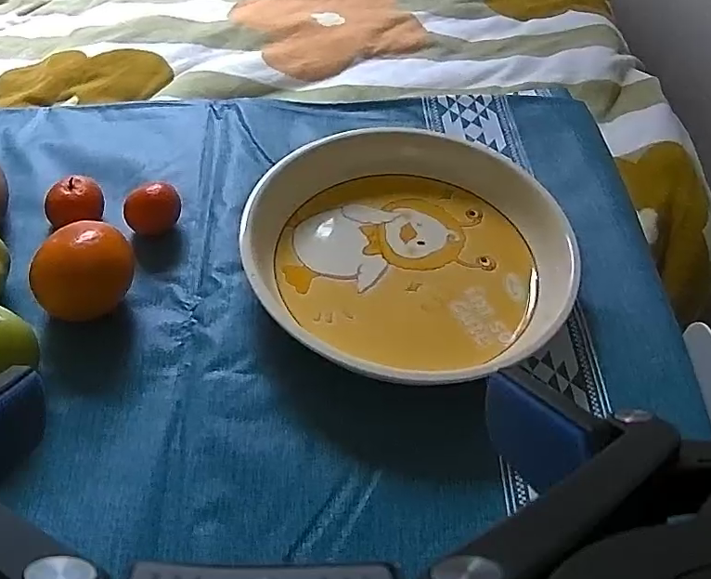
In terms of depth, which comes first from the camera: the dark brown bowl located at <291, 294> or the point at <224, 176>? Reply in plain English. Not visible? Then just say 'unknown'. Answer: unknown
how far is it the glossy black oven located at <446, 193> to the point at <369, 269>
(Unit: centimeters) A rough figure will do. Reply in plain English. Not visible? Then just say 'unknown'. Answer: unknown
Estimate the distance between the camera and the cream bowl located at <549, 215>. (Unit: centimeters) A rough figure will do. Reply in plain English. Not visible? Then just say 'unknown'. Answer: The distance from the camera to the cream bowl located at <549, 215> is 43 centimeters.
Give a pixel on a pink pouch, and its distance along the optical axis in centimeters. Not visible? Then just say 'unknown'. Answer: unknown
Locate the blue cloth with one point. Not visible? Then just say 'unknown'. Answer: <214, 401>
